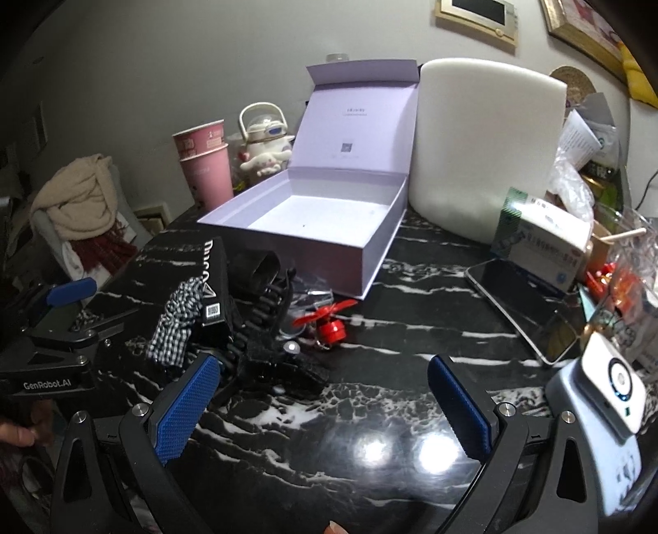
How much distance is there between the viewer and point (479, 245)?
11.81 inches

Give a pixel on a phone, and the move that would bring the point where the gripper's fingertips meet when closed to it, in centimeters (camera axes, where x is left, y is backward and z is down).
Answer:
[522, 304], offset (-20.6, -7.5, -1.2)

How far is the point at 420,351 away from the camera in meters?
0.191

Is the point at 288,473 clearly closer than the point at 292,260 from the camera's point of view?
Yes

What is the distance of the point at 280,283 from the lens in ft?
0.689

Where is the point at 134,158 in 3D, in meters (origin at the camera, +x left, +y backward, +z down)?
(0.824, -0.775, -0.530)

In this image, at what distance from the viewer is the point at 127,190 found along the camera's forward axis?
0.894 metres

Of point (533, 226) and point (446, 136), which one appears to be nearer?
point (533, 226)

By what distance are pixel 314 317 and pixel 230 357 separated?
0.072m

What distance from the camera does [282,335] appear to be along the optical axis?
21.4 centimetres

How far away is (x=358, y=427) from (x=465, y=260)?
0.771 feet

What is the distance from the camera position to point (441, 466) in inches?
4.64

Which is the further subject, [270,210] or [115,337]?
[270,210]

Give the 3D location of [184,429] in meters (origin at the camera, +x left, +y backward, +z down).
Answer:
(0.051, -0.071, 0.055)

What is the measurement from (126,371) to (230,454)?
0.149 metres

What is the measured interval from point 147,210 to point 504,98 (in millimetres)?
1272

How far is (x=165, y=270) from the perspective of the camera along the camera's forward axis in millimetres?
320

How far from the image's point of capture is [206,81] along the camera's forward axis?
551mm
